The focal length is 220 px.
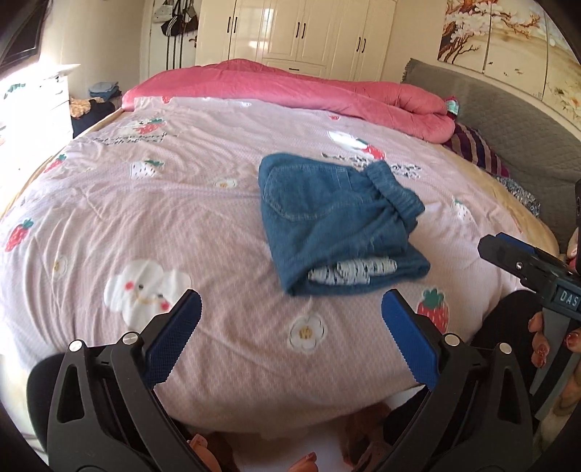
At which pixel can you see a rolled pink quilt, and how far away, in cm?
[291, 91], 69.0 cm

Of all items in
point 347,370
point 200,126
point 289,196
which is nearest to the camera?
point 347,370

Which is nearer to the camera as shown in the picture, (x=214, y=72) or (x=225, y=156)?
(x=225, y=156)

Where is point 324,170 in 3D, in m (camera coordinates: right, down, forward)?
(0.045, -0.081, 0.287)

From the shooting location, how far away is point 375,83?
3.358 ft

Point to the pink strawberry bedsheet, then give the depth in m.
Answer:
(163,225), 0.236 m

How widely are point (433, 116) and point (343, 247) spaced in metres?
1.276

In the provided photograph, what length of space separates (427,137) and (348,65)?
2134mm

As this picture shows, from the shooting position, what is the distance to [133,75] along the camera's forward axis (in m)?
1.923

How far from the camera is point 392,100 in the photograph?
3.210ft

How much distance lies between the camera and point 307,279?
0.616 ft

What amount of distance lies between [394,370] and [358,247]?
5.30 inches

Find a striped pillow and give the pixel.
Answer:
[476, 145]

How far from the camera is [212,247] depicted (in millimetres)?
226

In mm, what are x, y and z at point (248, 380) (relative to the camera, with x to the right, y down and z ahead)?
(-35, 122, 152)

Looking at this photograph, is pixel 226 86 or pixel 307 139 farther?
pixel 226 86

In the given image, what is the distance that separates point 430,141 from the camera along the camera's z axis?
2.948 ft

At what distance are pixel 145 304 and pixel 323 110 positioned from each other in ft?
2.570

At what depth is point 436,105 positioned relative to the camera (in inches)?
36.54

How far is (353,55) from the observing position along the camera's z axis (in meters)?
2.112
